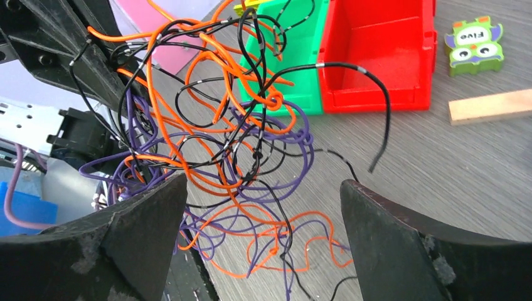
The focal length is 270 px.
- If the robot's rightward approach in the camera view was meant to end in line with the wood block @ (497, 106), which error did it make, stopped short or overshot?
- Stopped short
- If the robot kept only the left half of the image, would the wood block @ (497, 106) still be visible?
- No
